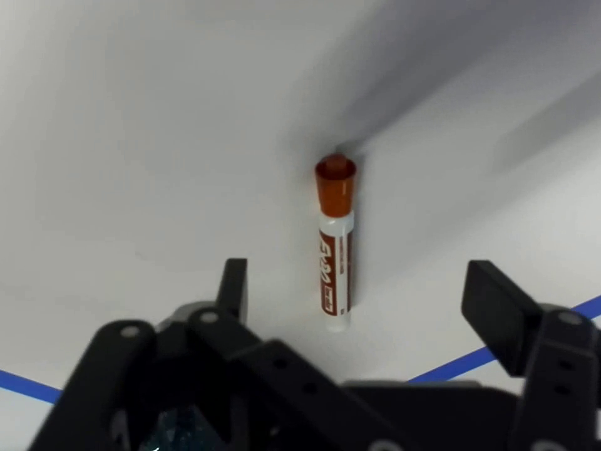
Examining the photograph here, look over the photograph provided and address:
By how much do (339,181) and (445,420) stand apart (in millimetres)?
131

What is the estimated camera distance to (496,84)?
197mm

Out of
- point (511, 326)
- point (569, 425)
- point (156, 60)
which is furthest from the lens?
point (156, 60)

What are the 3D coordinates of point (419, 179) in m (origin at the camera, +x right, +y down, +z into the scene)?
(0.058, -0.022, 0.228)

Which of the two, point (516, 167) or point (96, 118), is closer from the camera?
point (96, 118)

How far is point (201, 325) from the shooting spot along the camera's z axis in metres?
0.113

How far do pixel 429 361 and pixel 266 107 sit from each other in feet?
0.797

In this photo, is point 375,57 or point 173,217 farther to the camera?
point 173,217

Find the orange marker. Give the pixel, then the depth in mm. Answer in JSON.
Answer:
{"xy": [336, 250], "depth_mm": 240}

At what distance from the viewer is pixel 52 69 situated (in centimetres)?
17.0

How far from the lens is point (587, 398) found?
0.087 metres

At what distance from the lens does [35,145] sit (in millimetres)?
192

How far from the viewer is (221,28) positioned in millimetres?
168

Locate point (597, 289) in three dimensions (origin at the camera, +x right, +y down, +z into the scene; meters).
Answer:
(0.186, 0.040, 0.303)

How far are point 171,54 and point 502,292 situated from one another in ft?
0.463

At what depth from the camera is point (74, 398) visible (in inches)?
3.38

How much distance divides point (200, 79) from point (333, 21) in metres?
0.056

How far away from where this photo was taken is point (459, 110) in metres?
0.204
